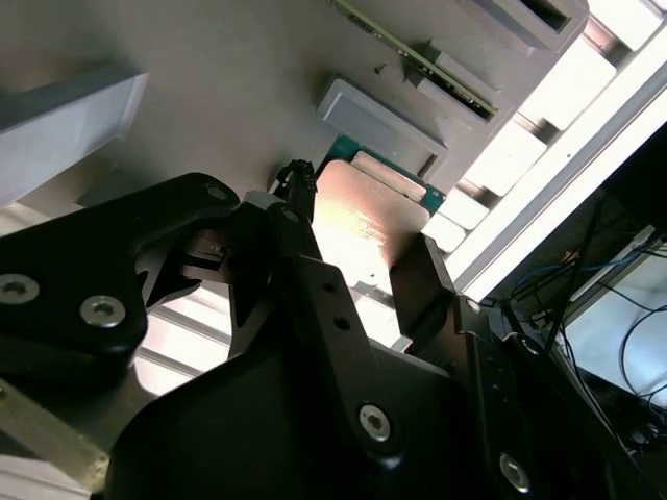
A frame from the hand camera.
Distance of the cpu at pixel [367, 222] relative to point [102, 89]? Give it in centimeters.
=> 10.5
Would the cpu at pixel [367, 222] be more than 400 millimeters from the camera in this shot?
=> No.
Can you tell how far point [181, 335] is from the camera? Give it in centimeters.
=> 25.9
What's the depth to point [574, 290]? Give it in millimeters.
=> 1005
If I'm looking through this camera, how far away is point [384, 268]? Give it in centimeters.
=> 16.3
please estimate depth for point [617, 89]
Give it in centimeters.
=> 18.0
